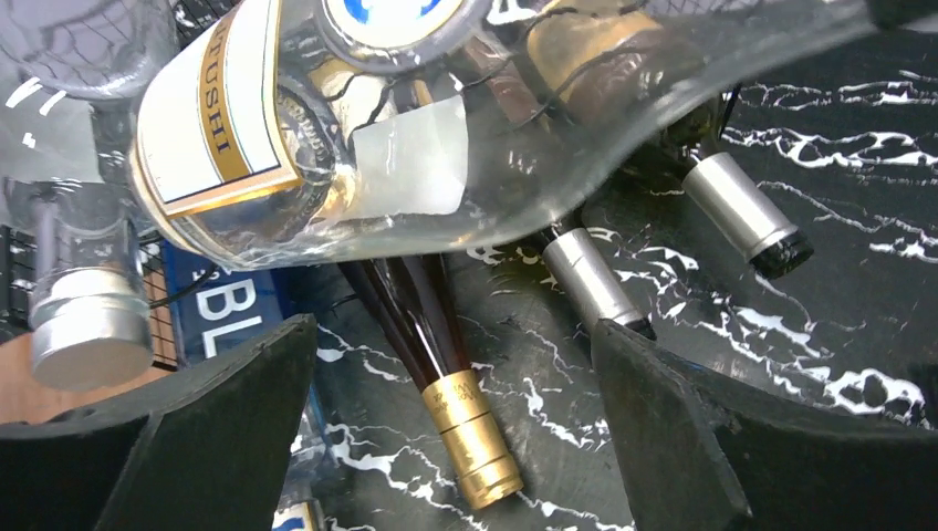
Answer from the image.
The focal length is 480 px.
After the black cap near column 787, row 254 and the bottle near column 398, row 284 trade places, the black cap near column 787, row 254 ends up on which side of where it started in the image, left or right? left
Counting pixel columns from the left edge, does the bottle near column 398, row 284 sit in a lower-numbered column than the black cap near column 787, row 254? yes
